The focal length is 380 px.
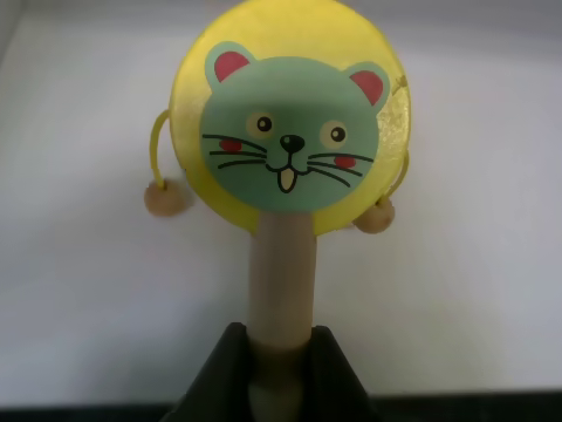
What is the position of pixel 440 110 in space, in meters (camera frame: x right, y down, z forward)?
(0.079, -0.049, 0.189)

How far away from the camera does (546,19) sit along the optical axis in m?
0.232

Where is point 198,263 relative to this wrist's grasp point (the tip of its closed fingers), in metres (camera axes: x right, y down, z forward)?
(-0.031, -0.011, 0.044)

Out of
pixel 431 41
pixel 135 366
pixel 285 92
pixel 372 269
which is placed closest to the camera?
pixel 285 92

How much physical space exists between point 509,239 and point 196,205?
133mm

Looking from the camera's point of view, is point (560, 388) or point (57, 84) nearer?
point (560, 388)

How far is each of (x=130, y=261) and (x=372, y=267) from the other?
91mm

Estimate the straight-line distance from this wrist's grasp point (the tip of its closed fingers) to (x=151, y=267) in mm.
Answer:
63

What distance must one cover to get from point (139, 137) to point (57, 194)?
3.9 cm

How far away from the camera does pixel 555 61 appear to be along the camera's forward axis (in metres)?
0.217

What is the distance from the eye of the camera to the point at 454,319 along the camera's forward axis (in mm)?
144

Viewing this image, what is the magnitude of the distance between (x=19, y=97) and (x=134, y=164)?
0.059 metres

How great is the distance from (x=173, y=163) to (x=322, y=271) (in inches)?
2.92

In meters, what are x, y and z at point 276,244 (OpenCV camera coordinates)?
(-0.001, 0.008, 0.088)

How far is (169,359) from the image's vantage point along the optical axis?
126 millimetres

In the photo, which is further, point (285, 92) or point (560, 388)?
point (560, 388)

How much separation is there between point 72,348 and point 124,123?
0.091m

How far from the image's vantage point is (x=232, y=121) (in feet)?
0.282

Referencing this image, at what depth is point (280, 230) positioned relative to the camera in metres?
0.088

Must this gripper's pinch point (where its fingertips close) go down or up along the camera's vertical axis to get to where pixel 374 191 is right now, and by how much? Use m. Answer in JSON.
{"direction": "up", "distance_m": 0.035}

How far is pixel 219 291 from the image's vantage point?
13.8 centimetres

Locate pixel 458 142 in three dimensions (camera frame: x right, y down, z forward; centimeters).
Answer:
(8.4, -3.3, 18.2)

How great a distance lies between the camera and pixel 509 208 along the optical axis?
0.558 ft

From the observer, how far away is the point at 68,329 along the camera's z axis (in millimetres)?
126

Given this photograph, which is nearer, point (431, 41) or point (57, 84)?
point (57, 84)

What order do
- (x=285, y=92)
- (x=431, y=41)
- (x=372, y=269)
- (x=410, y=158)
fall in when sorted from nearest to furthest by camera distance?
(x=285, y=92) < (x=372, y=269) < (x=410, y=158) < (x=431, y=41)

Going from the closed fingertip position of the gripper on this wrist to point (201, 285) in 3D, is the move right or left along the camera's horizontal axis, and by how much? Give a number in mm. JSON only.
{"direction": "left", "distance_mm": 29}
